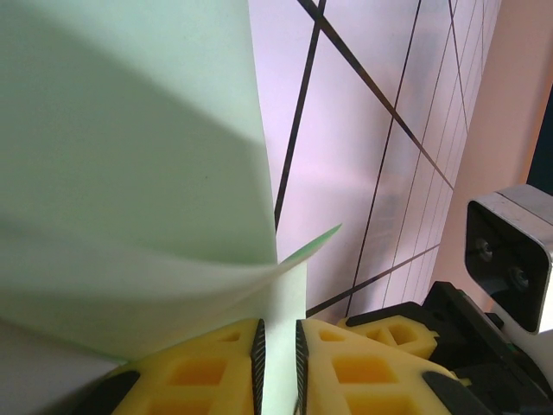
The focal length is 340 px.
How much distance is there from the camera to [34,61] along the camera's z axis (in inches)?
1.71

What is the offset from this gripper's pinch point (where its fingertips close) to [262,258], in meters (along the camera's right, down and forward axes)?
(-0.005, -0.020, 0.007)

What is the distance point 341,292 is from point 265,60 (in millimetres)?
128

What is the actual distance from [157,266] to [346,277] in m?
0.128

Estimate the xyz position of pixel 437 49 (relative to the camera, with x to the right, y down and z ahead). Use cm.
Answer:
(11.6, -11.3, 24.0)

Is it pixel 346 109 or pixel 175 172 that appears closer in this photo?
pixel 175 172

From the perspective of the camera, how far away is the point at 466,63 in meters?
0.381

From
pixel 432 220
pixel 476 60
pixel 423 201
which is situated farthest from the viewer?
pixel 476 60

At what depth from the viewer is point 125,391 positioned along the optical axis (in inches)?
2.32

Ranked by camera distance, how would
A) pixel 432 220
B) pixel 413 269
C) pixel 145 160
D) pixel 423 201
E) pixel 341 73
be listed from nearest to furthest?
pixel 145 160 → pixel 341 73 → pixel 423 201 → pixel 413 269 → pixel 432 220

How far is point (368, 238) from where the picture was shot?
0.197 metres

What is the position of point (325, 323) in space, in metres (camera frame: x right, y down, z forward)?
(0.013, 0.029, 0.085)

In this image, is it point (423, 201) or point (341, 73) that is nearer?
point (341, 73)

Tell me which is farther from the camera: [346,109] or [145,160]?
[346,109]

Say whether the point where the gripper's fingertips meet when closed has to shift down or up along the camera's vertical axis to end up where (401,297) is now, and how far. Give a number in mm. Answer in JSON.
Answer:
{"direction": "down", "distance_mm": 59}

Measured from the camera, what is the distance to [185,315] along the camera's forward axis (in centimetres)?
7.4

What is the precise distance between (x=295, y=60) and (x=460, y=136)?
51.3cm

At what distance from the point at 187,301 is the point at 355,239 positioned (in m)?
0.118

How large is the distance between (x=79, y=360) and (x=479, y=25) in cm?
50.3

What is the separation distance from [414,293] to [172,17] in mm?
465

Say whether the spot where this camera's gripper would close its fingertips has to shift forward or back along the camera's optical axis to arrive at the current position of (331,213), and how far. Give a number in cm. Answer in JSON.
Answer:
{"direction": "forward", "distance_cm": 4.6}

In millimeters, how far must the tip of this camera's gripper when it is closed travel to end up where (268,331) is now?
13

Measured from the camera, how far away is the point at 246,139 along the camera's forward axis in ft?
0.272

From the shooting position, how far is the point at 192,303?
0.248ft

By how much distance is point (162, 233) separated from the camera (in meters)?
0.067

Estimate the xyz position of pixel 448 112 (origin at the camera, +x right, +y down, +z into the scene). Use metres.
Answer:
(0.181, -0.100, 0.352)

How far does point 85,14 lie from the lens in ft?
0.154
